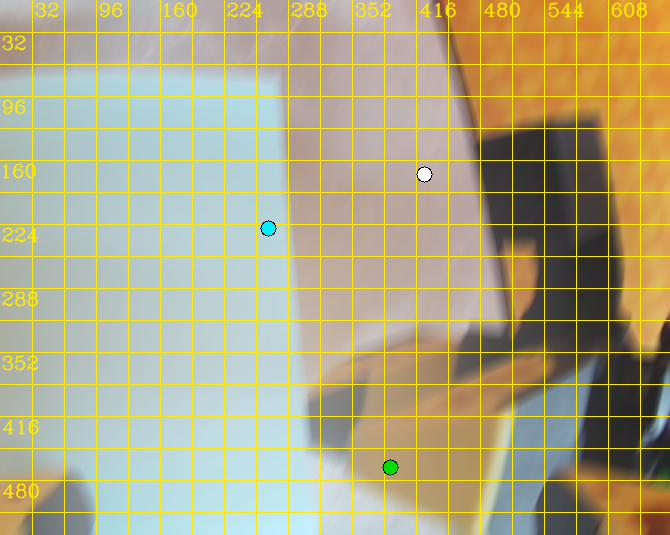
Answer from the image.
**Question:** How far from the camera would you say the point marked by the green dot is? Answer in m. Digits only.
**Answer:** 0.124

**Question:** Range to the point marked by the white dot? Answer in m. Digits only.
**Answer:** 0.406

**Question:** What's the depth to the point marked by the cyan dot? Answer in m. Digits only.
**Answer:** 0.122

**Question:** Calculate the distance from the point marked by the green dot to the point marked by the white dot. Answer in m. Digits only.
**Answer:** 0.312

